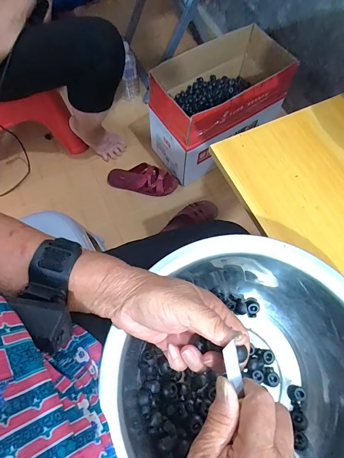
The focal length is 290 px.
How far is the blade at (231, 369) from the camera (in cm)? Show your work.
Edges: (229, 342), (240, 398)
Physical size ≈ 4.6 cm
Apparent size = sqrt((240 - 229)^2 + (398 - 342)^2) = 57 px
Depth = focal length * physical size / apparent size = 290 * 4.6 / 57 = 23.4 cm
